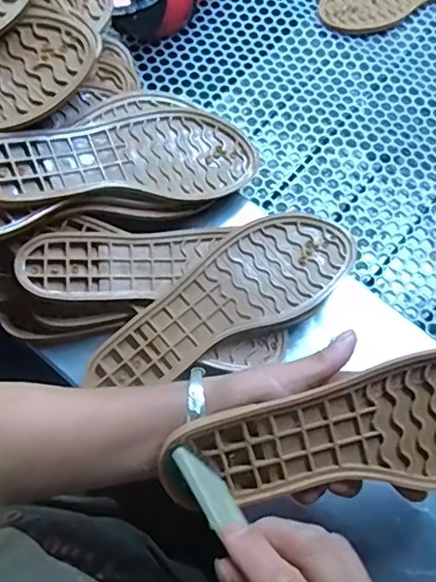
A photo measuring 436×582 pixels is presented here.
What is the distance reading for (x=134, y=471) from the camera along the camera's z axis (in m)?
0.335

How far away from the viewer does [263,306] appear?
0.437 m

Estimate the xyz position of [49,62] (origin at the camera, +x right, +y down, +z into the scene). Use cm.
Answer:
(-13.6, -18.3, 43.1)

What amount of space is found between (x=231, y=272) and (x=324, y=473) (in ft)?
0.611

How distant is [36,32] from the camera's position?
0.433 m

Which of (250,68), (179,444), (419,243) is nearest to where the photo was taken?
(179,444)

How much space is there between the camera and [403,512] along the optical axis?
416 millimetres

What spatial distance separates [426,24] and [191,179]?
382 millimetres

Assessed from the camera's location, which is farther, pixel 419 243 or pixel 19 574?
pixel 419 243

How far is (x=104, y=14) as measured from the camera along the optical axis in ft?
1.642

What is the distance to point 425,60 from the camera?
61.9cm

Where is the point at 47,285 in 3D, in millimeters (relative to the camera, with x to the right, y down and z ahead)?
(-137, -4, 425)

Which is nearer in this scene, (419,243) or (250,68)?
(419,243)

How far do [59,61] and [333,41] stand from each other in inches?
13.48

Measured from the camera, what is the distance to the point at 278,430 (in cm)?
32.1

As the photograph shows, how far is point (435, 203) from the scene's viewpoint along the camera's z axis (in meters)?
0.546

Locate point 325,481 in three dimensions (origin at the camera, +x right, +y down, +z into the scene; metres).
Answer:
(0.066, 0.117, 0.322)

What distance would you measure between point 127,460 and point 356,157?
1.301 ft

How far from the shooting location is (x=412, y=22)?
637mm

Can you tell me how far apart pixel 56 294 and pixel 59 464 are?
14.6 centimetres

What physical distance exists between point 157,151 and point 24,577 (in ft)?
1.159

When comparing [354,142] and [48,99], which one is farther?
[354,142]

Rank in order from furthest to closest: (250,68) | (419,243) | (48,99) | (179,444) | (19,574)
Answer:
(250,68) > (419,243) > (48,99) > (179,444) > (19,574)
